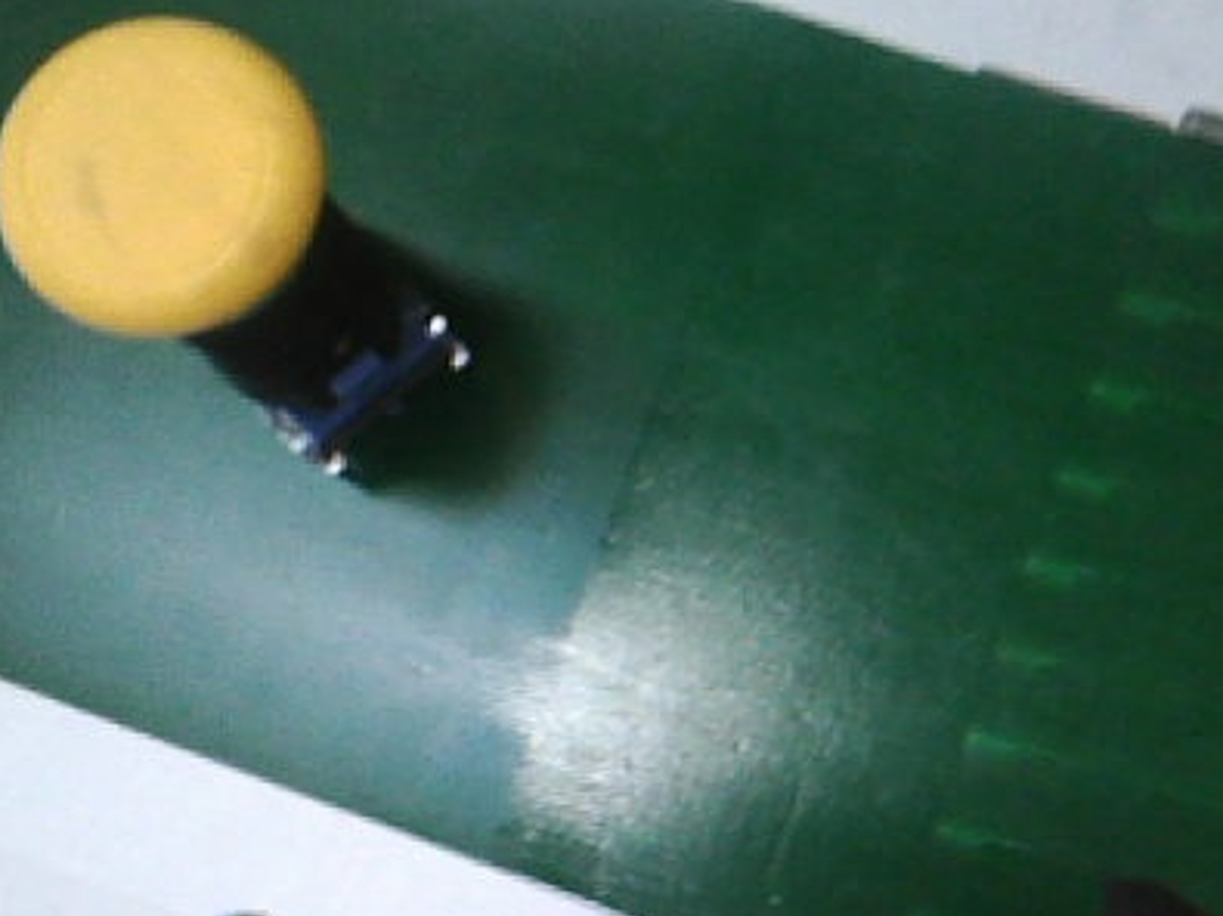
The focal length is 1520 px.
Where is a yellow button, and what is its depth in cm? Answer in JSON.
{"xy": [159, 181], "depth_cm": 17.3}
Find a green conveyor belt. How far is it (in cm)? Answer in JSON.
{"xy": [964, 499], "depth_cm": 23.6}
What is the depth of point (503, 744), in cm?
23.6
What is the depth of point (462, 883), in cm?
30.4
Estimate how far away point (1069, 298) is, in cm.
23.8
